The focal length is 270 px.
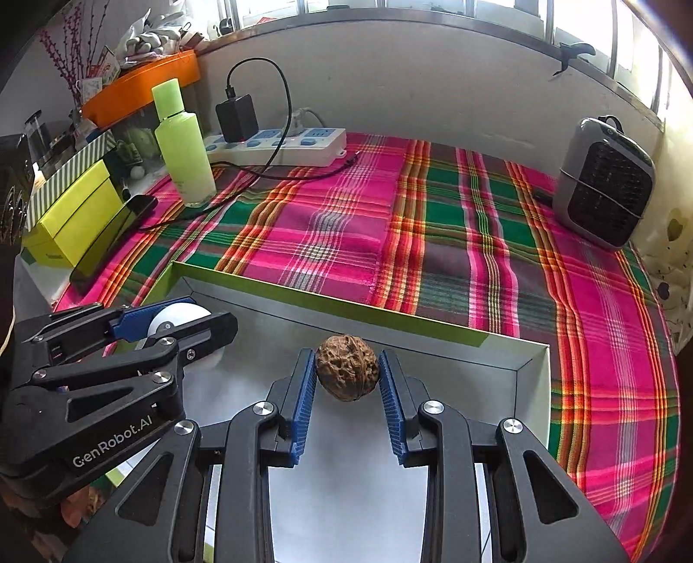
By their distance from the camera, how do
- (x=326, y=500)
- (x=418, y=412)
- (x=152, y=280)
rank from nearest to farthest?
(x=418, y=412)
(x=326, y=500)
(x=152, y=280)

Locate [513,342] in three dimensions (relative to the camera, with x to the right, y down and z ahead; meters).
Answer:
(0.085, 0.026, 0.113)

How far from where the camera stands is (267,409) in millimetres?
77

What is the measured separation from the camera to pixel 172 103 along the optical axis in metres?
0.17

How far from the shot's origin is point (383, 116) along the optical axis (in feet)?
1.27

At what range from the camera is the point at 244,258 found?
0.20 m

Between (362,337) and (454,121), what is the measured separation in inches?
16.24

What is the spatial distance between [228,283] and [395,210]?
0.16m

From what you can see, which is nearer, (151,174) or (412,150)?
(412,150)

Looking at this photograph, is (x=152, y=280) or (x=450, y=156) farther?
(x=450, y=156)

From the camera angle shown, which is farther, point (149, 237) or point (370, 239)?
point (149, 237)

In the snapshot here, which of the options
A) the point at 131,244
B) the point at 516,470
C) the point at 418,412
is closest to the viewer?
the point at 516,470

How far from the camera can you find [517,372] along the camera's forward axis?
131 mm

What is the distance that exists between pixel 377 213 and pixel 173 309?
18.2cm

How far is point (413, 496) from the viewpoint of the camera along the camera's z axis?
0.10 metres

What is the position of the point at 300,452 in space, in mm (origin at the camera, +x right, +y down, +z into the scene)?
(-14, 51, 73)

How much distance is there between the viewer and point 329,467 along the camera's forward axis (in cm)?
11.4

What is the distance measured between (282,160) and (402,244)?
0.649 feet

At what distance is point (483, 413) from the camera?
0.401ft

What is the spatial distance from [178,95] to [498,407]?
0.37m

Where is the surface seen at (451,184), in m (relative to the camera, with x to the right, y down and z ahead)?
(0.117, -0.116, 0.259)

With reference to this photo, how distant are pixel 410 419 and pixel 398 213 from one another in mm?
193

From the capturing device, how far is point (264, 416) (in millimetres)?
73
